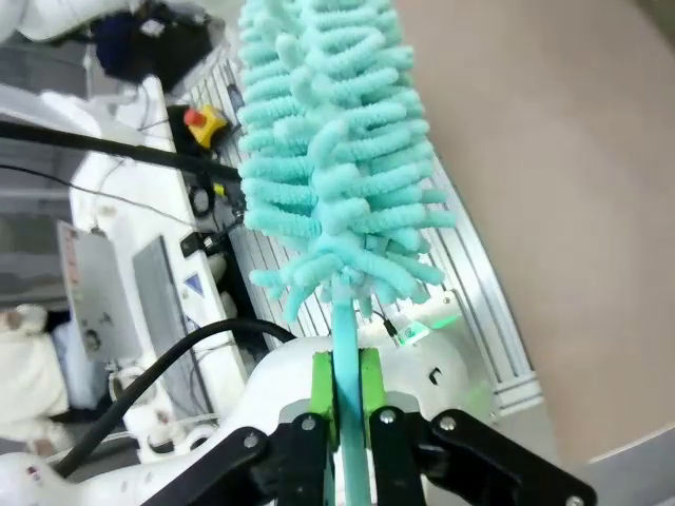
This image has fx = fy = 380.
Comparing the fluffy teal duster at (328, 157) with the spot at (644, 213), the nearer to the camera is the fluffy teal duster at (328, 157).
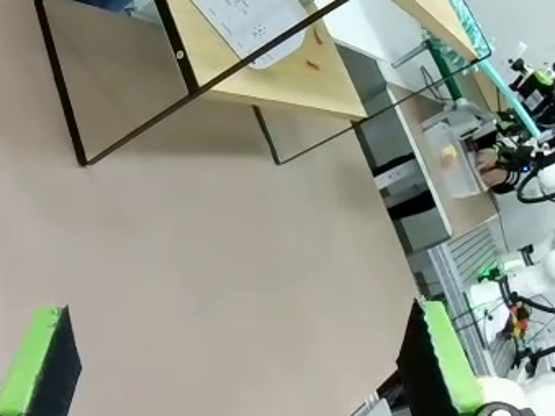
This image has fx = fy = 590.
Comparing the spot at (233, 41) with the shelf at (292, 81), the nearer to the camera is the spot at (233, 41).
